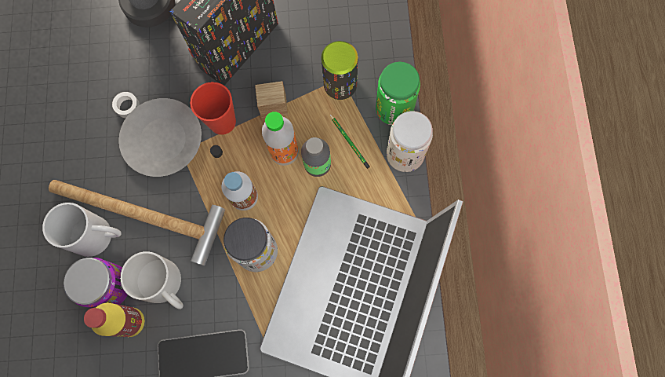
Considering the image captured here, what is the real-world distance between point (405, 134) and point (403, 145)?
19 millimetres

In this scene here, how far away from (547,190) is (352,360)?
0.454 metres

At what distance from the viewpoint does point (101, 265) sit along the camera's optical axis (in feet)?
3.323

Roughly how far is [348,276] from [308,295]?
0.262ft

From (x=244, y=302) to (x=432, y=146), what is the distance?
2.996 ft

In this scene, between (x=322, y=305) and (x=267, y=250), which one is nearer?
(x=267, y=250)

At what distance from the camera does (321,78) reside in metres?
1.198

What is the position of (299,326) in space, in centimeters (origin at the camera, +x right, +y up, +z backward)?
(-5.8, -24.4, -106.2)

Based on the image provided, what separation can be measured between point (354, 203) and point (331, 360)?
11.18 inches

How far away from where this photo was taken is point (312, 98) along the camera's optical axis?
118.7 cm

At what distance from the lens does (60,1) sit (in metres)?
1.258

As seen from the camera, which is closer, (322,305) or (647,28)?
(322,305)

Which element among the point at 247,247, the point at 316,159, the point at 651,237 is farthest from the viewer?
the point at 651,237

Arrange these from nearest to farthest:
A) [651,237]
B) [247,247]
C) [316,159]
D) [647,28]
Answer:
[247,247], [316,159], [651,237], [647,28]

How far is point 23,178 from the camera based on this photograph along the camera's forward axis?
1.159 metres

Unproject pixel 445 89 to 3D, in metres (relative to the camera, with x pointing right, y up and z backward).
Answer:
(0.347, 0.303, -1.849)

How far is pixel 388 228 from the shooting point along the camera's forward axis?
1.103 metres

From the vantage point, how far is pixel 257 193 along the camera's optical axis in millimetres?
1137

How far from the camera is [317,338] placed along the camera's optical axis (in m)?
1.055

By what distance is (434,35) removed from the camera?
1.897 m

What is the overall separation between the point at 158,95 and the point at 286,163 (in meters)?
0.300

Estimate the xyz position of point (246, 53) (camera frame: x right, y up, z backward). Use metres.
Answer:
(-0.171, 0.267, -1.193)
